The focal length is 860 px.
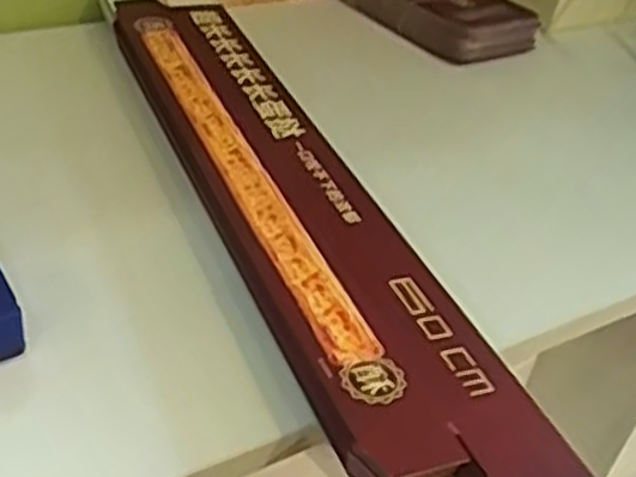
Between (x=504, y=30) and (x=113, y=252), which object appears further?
(x=504, y=30)

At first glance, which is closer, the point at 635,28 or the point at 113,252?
the point at 113,252

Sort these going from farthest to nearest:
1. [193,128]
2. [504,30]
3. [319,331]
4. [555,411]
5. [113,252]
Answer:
[504,30]
[555,411]
[193,128]
[113,252]
[319,331]

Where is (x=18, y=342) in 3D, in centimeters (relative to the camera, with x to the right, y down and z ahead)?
(-18.8, 6.5, 52.5)

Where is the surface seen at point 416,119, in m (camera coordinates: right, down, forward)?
(0.128, -0.157, 1.156)

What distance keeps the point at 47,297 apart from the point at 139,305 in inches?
2.59

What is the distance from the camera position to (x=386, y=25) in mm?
1069

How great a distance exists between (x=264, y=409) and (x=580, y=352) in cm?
45.5

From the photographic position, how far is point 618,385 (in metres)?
0.919

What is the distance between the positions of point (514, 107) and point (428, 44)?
14.2cm

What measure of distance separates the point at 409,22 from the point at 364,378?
61.8 centimetres

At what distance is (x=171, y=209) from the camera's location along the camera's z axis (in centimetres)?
69.5

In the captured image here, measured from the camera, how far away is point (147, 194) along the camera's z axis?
71.0cm

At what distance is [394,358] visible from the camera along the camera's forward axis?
0.530 meters

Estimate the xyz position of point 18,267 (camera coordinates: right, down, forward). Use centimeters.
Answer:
(-22.1, 2.2, 61.8)

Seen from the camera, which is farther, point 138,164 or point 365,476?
point 138,164

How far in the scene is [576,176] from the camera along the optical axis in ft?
3.599

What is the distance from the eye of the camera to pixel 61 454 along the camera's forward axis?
1.621ft

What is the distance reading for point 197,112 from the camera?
2.421ft

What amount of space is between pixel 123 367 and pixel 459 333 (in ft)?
0.726

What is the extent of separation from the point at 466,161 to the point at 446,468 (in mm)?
726

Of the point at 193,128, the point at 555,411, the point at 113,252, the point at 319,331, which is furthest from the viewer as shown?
the point at 555,411

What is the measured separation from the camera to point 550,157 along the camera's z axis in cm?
109.6
